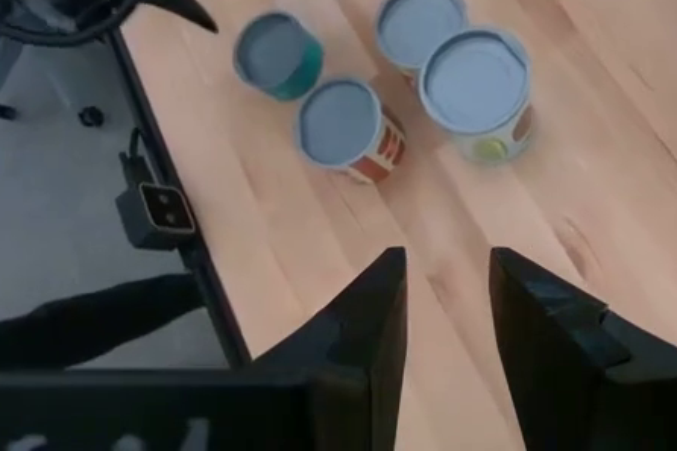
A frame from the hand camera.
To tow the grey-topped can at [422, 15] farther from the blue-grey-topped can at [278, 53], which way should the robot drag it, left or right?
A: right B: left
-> A
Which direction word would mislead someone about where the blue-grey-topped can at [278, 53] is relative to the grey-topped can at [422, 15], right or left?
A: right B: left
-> A
